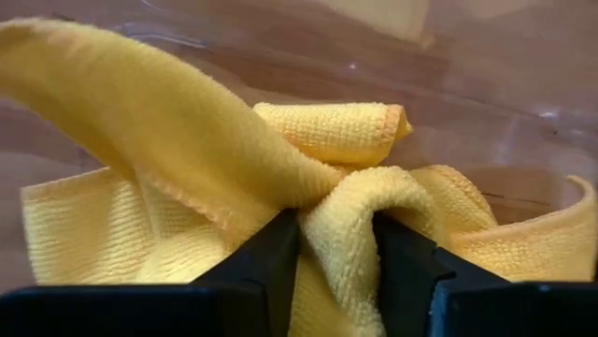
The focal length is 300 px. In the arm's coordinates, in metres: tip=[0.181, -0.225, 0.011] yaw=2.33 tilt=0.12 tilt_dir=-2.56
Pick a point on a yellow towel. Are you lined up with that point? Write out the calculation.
Yellow towel: pixel (341, 220)
Going straight down, the gripper lands at: (333, 221)
Offset right in the picture ≈ -0.001 m
Offset up in the picture ≈ 0.009 m
Picture right, in the arm's axes = (cos(yaw), sin(yaw)) = (cos(2.33), sin(2.33)) = (-0.688, 0.725)
Picture up, in the arm's axes = (-sin(yaw), cos(yaw)) = (-0.725, -0.688)
Move = offset right × picture right + offset up × picture up = -0.001 × (-0.688, 0.725) + 0.009 × (-0.725, -0.688) = (-0.006, -0.007) m
Target = tip + move = (0.181, -0.225) + (-0.006, -0.007) = (0.175, -0.232) m
Length of the move = √((-0.006)² + (-0.007)²) = 0.009 m
Lined up (within 0.02 m)? 0.009 < 0.02, so yes
